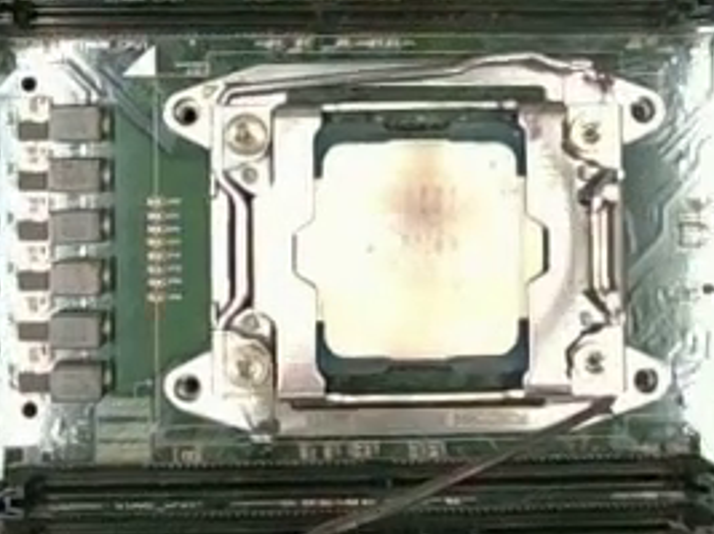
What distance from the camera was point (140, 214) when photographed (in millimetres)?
219

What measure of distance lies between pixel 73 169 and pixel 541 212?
3.73 inches

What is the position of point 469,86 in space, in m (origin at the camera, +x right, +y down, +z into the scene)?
(0.023, -0.037, 0.216)

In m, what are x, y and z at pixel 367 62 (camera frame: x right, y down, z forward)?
(0.002, -0.043, 0.217)

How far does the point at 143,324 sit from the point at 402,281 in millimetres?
54

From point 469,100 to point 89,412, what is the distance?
10.1 centimetres

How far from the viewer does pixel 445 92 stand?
21.6 centimetres

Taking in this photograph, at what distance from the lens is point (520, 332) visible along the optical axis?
0.713ft

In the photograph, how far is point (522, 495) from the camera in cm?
22.3

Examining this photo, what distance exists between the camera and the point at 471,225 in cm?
21.4

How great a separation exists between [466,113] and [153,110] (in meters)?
0.065

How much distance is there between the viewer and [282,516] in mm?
222

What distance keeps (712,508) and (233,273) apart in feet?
0.353

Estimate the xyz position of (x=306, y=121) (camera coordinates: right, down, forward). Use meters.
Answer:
(-0.010, -0.030, 0.212)

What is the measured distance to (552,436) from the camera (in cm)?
22.4

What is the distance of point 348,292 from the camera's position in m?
0.214

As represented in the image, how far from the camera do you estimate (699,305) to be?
0.225 metres
